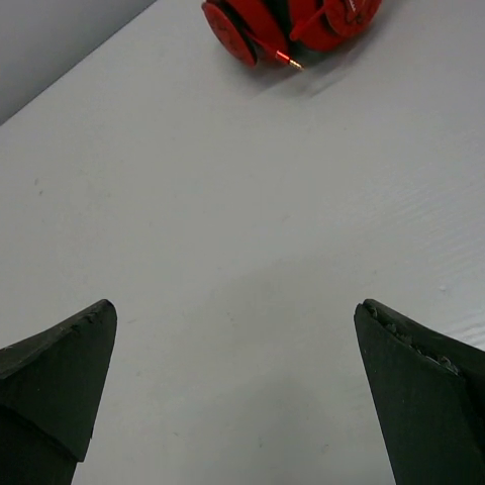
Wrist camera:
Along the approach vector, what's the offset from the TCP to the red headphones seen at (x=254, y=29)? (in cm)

23.3

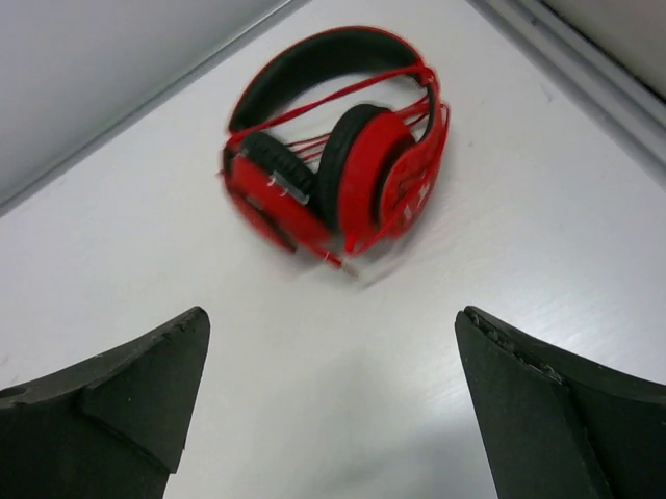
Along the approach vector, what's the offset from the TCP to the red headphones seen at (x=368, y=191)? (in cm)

9.8

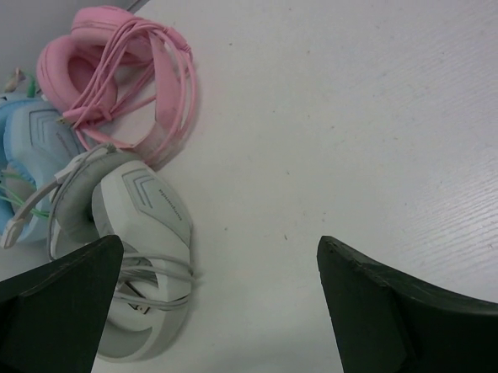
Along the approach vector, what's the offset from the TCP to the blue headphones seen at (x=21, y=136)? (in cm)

23.4

